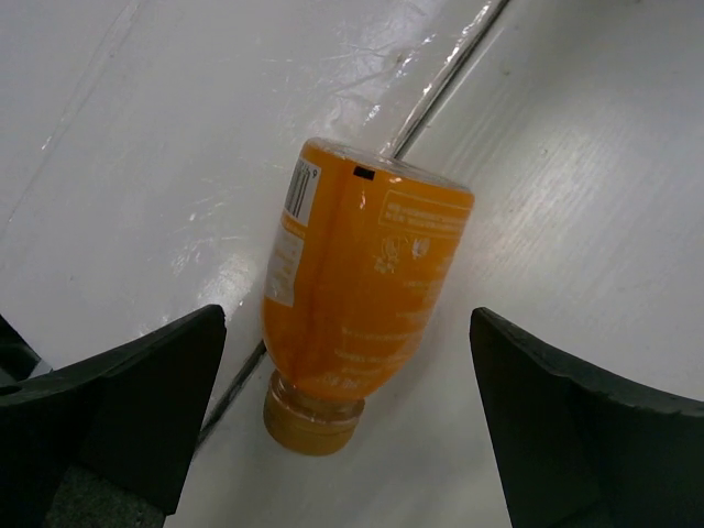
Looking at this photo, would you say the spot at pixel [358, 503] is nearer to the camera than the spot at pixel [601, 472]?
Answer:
No.
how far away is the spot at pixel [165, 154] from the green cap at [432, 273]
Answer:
This image doesn't seem to have a green cap in it.
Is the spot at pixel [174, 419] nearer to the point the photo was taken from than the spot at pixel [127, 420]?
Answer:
No.
